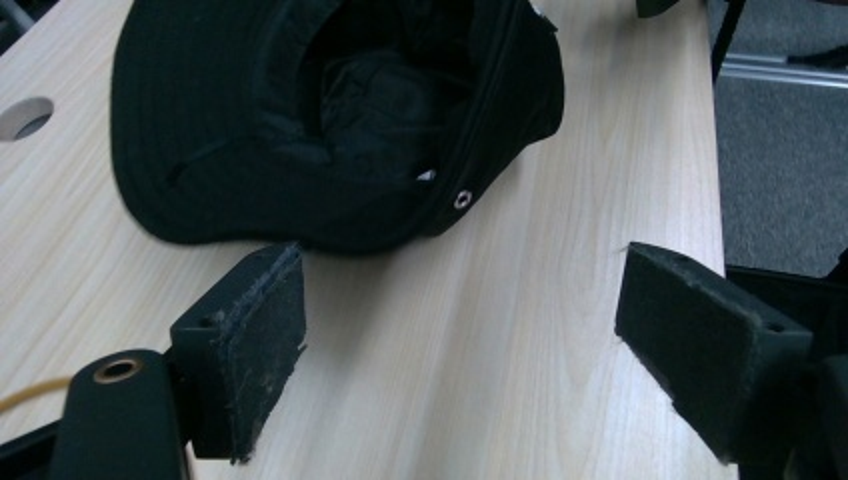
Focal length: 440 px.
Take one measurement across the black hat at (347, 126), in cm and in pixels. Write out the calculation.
True size ≈ 23.3 cm
Edges: (113, 126), (559, 126)
Size in pixels = 559 - 113 = 446 px
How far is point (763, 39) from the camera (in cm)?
127.8
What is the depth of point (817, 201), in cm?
99.9
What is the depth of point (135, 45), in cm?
23.5
